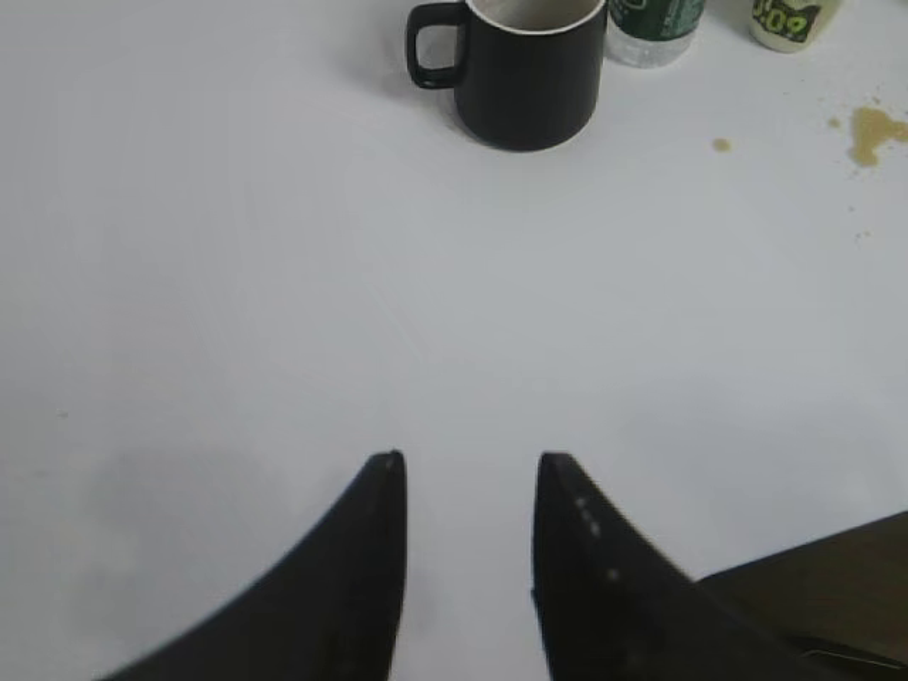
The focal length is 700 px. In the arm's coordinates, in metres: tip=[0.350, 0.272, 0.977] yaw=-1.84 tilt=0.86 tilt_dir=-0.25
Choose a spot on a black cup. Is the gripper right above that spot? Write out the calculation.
Black cup: pixel (518, 64)
Going straight down, the gripper lands at: (467, 623)
Offset right in the picture ≈ 0.027 m
Offset up in the picture ≈ 0.273 m
Picture right, in the arm's axes = (cos(yaw), sin(yaw)) = (cos(-1.84), sin(-1.84)) = (-0.266, -0.964)
Picture up, in the arm's axes = (-sin(yaw), cos(yaw)) = (0.964, -0.266)
Move = offset right × picture right + offset up × picture up = 0.027 × (-0.266, -0.964) + 0.273 × (0.964, -0.266) = (0.256, -0.099) m
Goal = tip + move = (0.350, 0.272) + (0.256, -0.099) = (0.606, 0.173) m
Length of the move = √(0.256² + (-0.099)²) = 0.274 m
Lined up (within 0.02 m)? 0.274 ≥ 0.02, so no
